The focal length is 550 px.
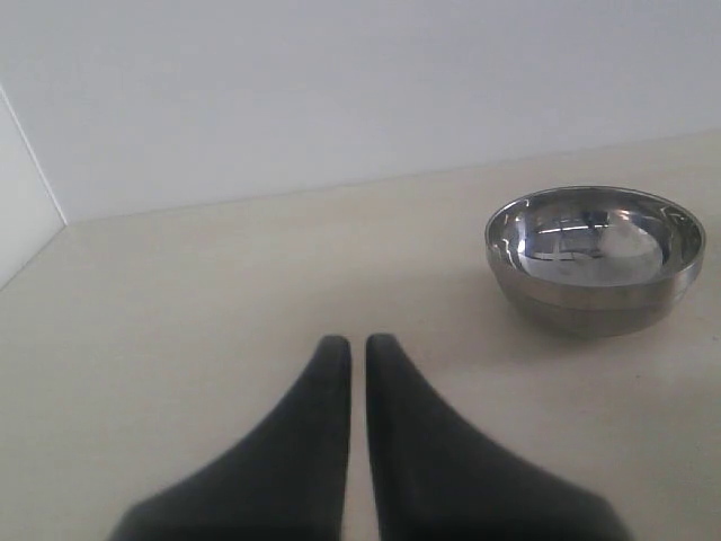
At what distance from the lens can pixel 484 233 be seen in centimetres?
51.2

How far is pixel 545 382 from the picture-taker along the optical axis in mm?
367

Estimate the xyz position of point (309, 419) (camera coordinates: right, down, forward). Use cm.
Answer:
(-0.7, 2.5, 8.1)

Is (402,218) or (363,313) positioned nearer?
(363,313)

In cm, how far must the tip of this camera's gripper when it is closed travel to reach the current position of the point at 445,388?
27.3

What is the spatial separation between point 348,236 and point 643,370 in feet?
1.023

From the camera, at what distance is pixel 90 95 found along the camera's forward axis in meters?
0.652

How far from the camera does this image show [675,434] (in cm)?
31.8

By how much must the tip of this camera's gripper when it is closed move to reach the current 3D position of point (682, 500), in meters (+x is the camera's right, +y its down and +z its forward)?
(0.163, 0.098, 0.165)

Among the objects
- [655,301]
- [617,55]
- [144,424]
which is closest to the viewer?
[655,301]

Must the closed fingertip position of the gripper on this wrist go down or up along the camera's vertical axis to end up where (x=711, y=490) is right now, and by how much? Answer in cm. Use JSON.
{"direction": "down", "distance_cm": 9.4}

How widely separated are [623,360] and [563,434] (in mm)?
79

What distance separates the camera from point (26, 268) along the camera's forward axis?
650 millimetres

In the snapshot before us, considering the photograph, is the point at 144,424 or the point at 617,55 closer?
the point at 144,424

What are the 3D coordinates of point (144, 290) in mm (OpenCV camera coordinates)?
(-215, 45, 562)

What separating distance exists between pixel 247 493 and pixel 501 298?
40.9cm

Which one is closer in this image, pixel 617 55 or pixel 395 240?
pixel 395 240

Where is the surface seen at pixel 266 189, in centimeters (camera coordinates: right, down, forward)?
(-12.0, -7.2, 72.0)

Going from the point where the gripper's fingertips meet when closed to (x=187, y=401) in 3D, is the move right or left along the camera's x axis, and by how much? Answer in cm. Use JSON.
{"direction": "left", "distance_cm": 12.6}

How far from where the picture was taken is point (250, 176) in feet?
2.326

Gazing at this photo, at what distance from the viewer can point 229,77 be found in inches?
25.10

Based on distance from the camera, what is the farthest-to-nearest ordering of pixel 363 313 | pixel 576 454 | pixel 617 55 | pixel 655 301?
1. pixel 617 55
2. pixel 363 313
3. pixel 655 301
4. pixel 576 454

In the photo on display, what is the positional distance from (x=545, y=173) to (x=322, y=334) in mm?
356

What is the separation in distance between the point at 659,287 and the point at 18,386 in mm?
485

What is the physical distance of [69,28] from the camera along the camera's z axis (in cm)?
61.1

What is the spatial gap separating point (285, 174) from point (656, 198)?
0.426m

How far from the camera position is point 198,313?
50.5 centimetres
